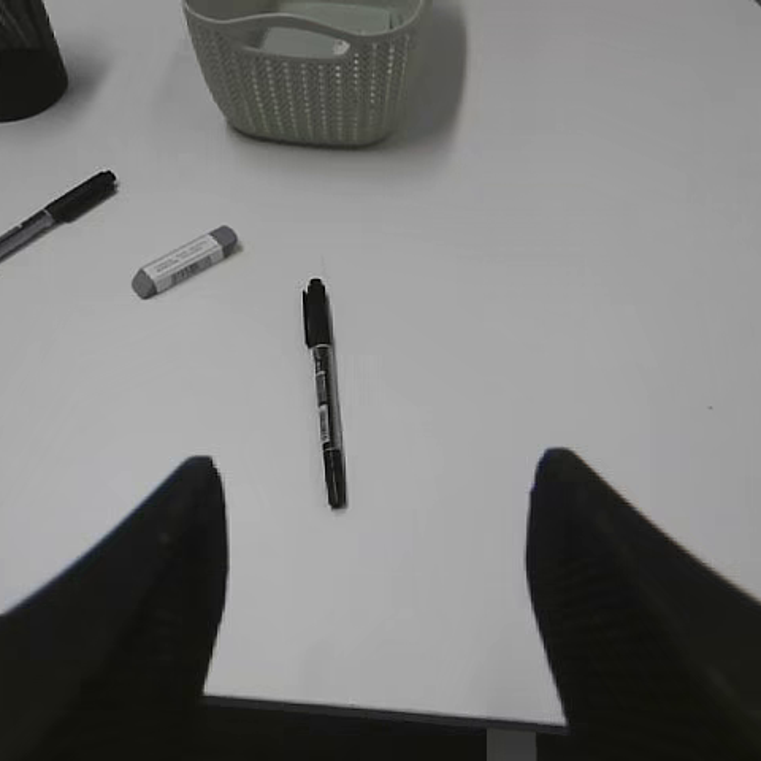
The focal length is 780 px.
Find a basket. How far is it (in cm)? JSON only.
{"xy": [308, 72], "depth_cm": 46.9}
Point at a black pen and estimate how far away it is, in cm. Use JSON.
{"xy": [324, 390], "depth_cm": 39.6}
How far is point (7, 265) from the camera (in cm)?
45.3
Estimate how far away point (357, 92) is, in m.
0.48
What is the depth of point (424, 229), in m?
0.48
